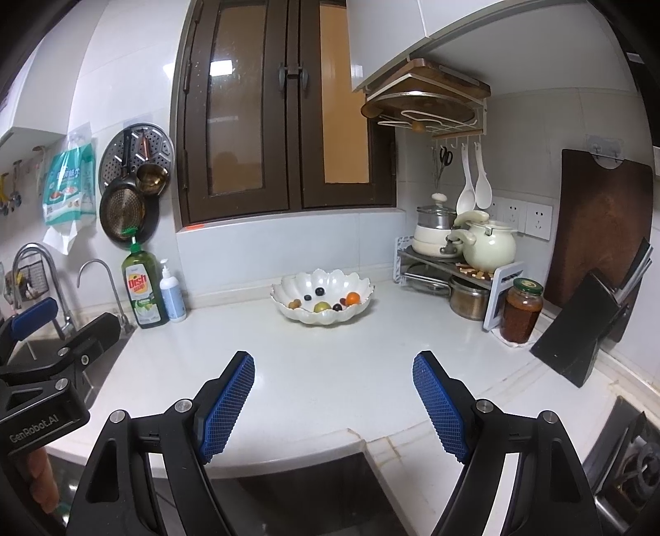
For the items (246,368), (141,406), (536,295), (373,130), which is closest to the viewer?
(246,368)

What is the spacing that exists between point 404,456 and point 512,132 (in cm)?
82.4

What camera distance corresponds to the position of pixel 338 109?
752mm

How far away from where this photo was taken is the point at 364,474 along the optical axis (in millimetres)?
310

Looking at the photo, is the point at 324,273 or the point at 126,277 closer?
the point at 126,277

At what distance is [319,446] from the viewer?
0.316m

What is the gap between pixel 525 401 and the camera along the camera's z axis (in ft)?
1.098

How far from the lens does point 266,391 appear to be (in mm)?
426

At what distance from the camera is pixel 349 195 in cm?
86.4

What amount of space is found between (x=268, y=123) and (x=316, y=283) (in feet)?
1.830

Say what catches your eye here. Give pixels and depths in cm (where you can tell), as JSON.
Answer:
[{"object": "cutting board", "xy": [606, 223]}, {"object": "knife block", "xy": [577, 334]}, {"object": "pot rack", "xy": [449, 264], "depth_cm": 67.5}, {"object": "jar", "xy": [520, 310], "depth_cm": 47.1}]

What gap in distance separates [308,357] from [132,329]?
0.583 m

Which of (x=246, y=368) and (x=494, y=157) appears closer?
(x=246, y=368)

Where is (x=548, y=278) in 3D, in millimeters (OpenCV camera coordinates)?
(558, -13, 490)

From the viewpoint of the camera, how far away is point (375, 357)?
51.6 centimetres

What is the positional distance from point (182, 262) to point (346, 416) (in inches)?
25.91

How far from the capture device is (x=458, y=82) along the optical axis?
0.409m

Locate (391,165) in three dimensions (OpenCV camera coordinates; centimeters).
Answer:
(21.4, -44.4, 86.7)
